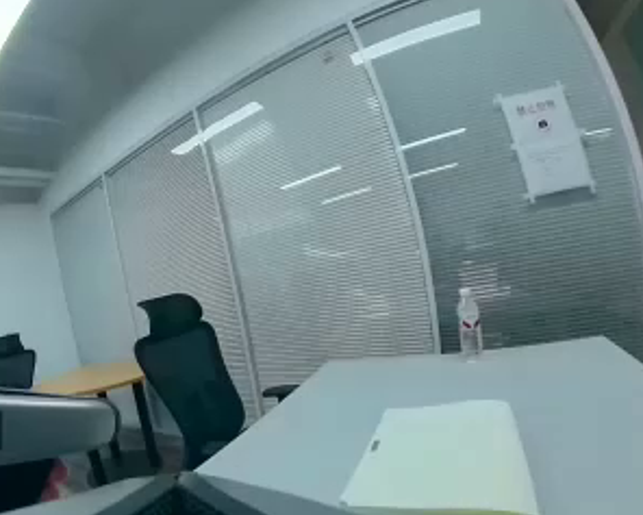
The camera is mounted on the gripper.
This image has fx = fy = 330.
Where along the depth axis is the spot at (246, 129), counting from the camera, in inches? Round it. 78 inches
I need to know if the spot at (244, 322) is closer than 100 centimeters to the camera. no
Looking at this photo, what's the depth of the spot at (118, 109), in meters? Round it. 2.35 meters
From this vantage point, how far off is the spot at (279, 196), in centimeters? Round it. 193 centimeters
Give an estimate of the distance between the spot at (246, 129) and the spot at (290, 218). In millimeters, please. 626 millimeters
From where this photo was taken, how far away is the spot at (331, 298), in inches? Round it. 73 inches
